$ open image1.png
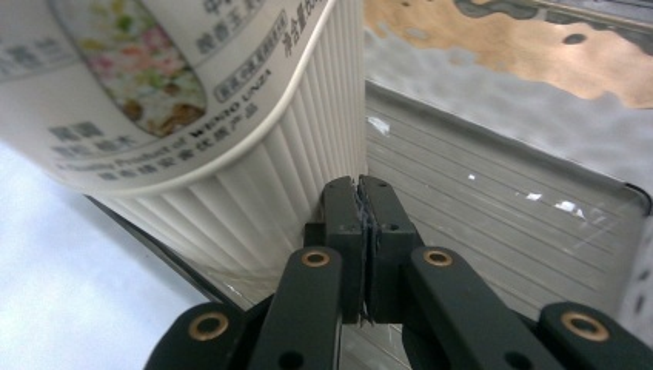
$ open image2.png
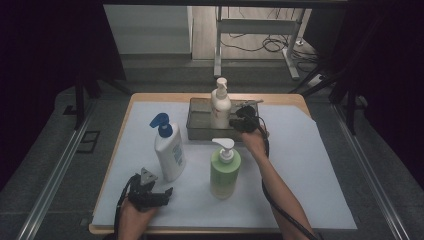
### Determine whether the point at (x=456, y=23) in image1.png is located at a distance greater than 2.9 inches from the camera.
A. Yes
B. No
A

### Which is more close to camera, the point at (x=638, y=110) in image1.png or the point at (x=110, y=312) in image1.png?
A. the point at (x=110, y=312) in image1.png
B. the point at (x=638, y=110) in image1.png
B

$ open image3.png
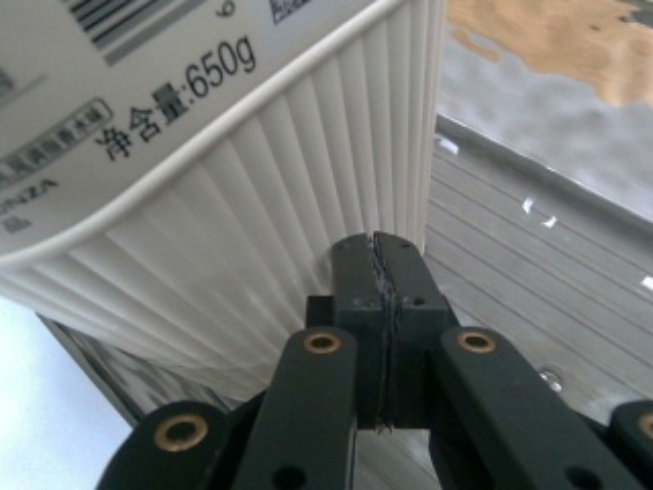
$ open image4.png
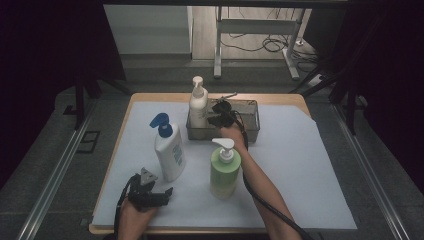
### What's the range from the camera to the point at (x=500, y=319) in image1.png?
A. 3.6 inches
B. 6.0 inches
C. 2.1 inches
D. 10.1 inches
C

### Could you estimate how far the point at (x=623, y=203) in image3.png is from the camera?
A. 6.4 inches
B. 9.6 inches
A

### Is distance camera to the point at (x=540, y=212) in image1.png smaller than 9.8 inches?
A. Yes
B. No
A

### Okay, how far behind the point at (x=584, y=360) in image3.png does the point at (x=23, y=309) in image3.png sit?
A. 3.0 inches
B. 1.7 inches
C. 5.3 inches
B

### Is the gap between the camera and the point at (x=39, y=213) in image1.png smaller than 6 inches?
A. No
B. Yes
A

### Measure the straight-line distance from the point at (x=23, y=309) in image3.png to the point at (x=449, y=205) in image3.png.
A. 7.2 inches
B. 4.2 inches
A

